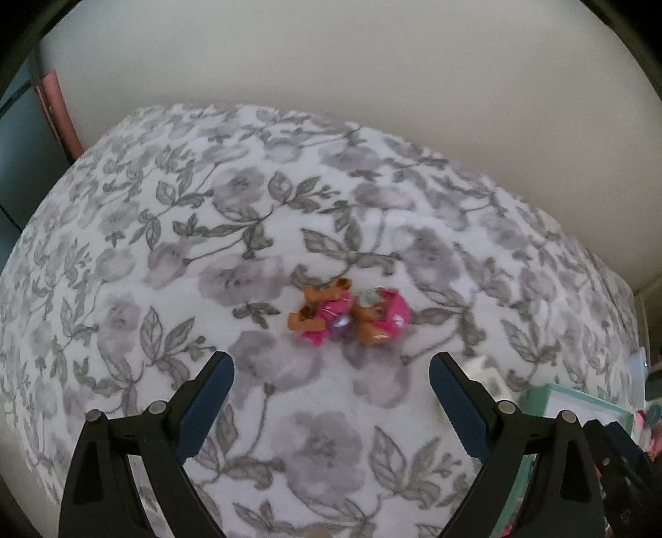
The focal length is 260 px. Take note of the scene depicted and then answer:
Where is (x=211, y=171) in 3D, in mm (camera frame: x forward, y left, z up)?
(265, 145, 139)

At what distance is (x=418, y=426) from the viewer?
0.527ft

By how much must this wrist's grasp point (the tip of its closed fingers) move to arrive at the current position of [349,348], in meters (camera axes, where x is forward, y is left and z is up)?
(0.055, -0.015, -0.013)

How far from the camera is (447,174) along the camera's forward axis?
286 mm

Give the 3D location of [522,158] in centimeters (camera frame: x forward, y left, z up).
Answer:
(27.0, -29.6, 19.3)

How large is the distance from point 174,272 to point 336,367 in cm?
16.5

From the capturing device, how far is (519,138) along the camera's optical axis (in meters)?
0.249

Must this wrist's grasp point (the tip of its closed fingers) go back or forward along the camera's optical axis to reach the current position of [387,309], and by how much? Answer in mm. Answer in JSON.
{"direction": "forward", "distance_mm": 34}

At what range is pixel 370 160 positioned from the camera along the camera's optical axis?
0.284m

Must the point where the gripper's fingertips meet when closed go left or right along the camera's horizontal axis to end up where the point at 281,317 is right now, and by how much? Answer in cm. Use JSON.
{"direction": "left", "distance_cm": 3.7}

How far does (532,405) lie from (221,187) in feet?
1.264

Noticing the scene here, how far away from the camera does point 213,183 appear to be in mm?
254

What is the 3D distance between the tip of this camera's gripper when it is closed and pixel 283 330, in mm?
67

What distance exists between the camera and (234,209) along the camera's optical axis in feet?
0.779

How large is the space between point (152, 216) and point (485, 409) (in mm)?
324

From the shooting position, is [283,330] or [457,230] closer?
[283,330]

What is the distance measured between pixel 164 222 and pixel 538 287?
42.7cm

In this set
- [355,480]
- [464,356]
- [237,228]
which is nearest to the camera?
[355,480]

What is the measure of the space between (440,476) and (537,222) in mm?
348

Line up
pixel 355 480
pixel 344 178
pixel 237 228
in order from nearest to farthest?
pixel 355 480, pixel 237 228, pixel 344 178

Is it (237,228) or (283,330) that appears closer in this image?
(283,330)

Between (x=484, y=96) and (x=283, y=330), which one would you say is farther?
(x=484, y=96)

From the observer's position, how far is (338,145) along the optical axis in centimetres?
29.4

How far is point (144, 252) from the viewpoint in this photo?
0.209m

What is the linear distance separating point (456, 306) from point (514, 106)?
0.306 m

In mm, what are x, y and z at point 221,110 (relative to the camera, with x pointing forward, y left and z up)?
(342, 192, 309)

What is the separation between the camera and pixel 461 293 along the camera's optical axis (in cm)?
21.0
